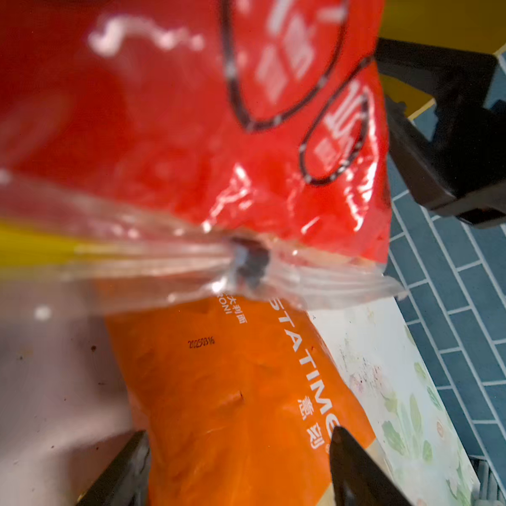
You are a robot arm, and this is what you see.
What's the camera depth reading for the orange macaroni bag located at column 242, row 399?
15.5 cm
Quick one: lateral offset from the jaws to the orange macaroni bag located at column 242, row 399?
0.4 cm to the right
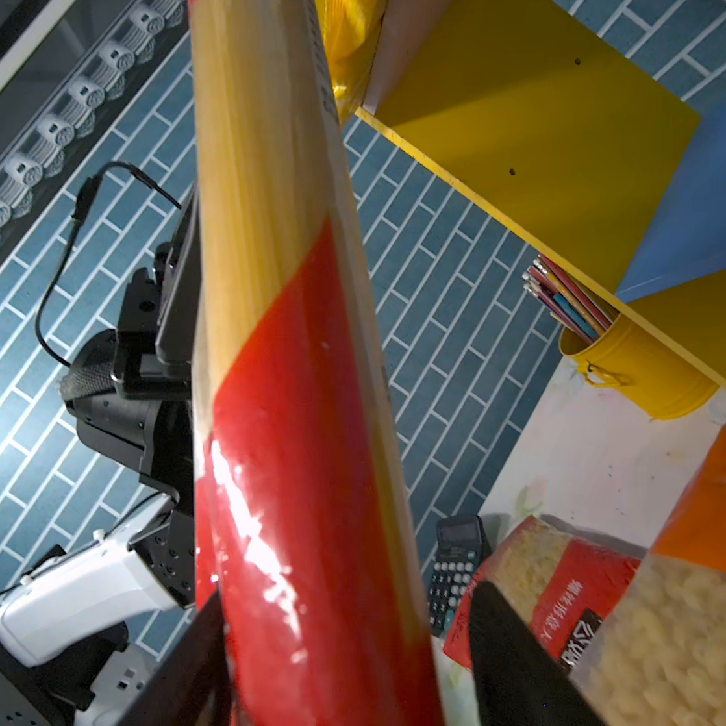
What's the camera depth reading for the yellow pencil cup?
42.0 cm
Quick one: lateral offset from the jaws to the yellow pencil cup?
27.3 cm to the right
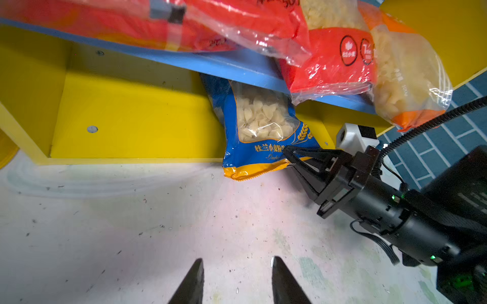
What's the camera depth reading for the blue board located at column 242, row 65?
13.7 cm
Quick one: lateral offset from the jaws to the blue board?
0.6 cm to the right
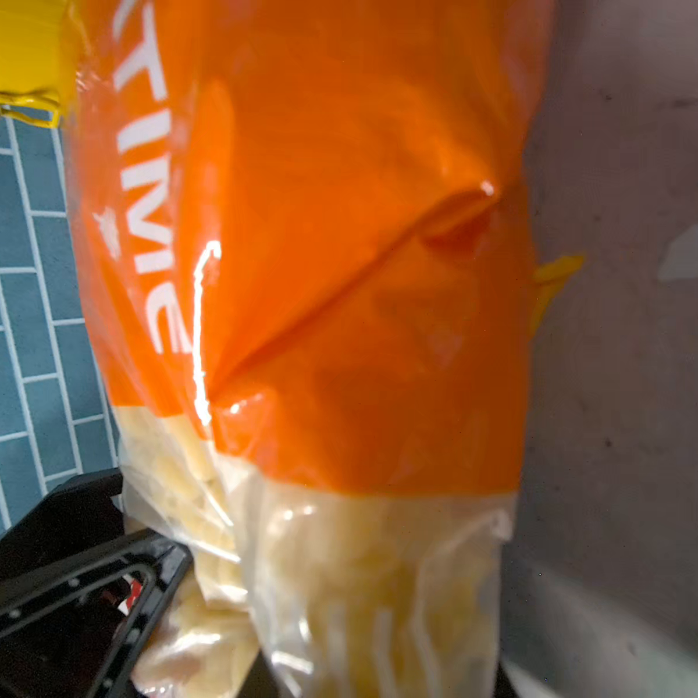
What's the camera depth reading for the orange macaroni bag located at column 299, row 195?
5.4 cm
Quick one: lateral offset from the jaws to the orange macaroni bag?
0.8 cm to the left
